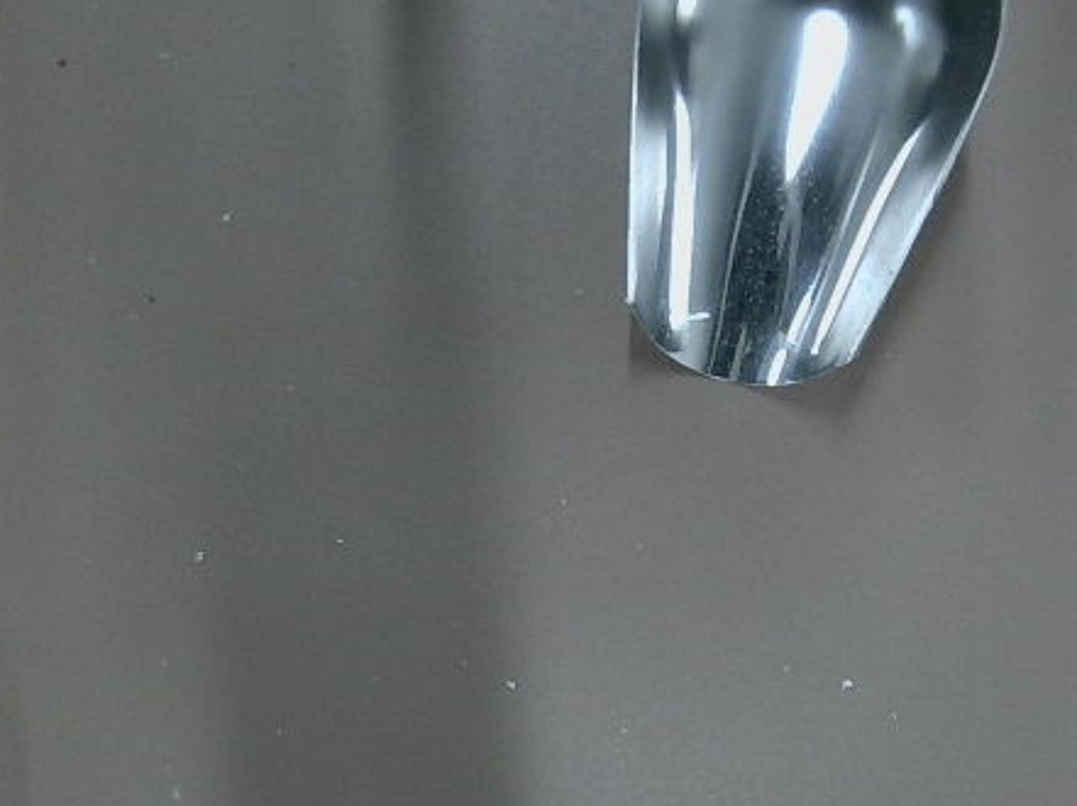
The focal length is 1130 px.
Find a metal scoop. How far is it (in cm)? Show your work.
Position in the image: (812, 145)
Opposite edges: (628, 153), (955, 163)
Size in the image = sqrt((955 - 628)^2 + (163 - 153)^2) = 327 px
True size ≈ 9.2 cm
Distance from the camera = focal length * true size / size in the image = 1130 * 9.2 / 327 = 31.8 cm
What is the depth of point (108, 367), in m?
0.344
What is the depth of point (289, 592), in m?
0.345
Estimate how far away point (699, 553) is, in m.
0.344
